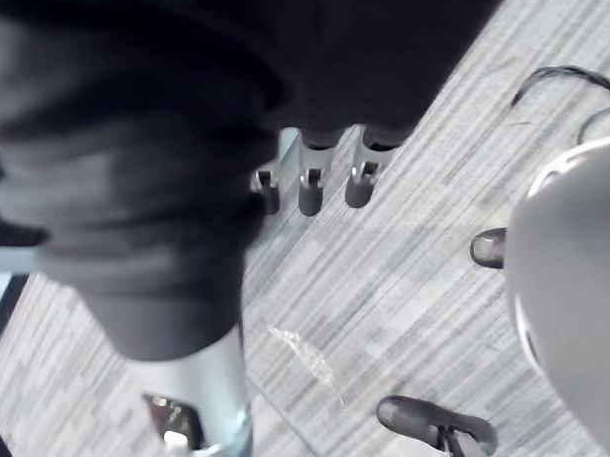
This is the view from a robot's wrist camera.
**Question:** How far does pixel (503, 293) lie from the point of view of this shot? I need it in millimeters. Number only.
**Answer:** 516

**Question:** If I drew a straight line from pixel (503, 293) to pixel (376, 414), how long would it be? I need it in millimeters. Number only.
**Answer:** 324

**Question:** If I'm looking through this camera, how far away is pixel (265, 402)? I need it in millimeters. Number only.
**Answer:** 651

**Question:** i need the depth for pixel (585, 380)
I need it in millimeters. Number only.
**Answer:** 183

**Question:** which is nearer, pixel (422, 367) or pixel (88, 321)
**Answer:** pixel (422, 367)

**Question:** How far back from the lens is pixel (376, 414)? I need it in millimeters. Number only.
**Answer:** 574

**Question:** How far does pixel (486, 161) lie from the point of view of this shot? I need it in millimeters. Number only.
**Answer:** 529

